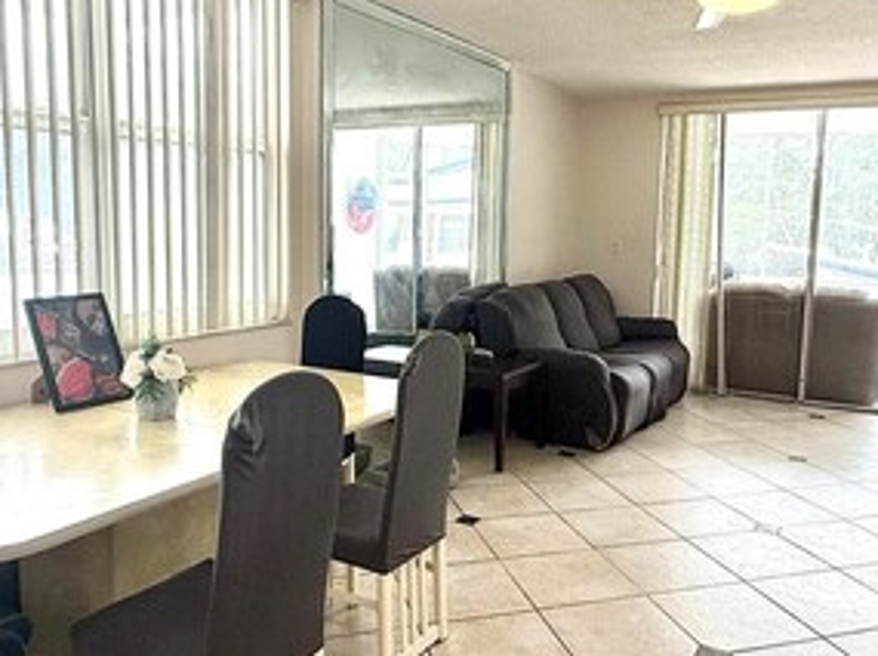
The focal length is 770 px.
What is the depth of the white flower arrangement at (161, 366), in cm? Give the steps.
Opposite edges: (121, 374), (192, 374)
Real span: about 21.8 cm
Span in the image = 192 - 121 = 71 px
Distance from the camera = focal length * real span / span in the image = 770 * 21.8 / 71 = 236.4 cm
